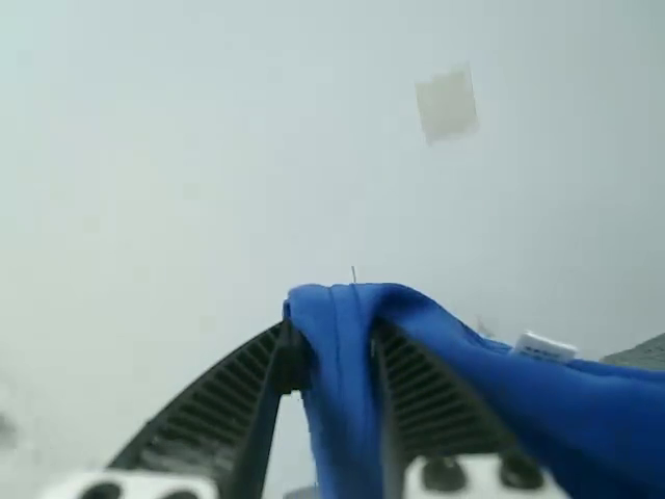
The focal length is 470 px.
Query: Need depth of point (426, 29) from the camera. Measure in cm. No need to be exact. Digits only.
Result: 47
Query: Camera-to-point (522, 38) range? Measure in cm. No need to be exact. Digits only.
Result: 48
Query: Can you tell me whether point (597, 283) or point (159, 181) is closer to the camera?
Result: point (159, 181)
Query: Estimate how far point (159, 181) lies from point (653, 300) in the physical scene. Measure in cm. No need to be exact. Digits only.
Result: 59
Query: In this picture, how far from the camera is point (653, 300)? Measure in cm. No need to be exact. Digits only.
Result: 57
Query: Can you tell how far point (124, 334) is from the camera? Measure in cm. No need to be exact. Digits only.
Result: 49
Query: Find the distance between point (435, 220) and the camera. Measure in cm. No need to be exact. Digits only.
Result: 51
